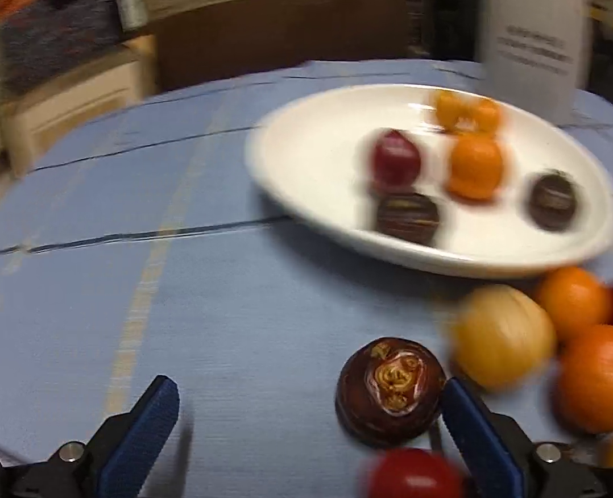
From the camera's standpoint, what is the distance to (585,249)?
0.426 ft

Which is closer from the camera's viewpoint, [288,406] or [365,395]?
[365,395]

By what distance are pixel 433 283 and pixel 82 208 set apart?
29.5cm

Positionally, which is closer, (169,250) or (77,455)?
(77,455)

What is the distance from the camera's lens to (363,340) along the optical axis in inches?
5.93

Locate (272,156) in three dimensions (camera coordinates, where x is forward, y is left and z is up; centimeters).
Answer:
(23.0, 2.3, 6.3)

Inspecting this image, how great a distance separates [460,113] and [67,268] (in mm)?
340

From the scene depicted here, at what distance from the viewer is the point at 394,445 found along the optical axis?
11.3cm

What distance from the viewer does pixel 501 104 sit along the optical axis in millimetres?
277

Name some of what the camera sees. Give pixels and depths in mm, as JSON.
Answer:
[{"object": "dark brown fruit", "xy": [390, 391], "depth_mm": 104}]

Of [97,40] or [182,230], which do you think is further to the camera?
[97,40]

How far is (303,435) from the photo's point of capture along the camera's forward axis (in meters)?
0.121

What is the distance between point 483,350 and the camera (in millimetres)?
112

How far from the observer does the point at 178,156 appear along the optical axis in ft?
1.044

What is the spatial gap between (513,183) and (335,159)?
13.5cm

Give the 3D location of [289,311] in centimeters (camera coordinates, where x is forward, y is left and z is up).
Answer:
(16.7, 0.8, -3.0)

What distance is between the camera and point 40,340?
0.546ft

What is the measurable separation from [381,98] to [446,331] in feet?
0.805
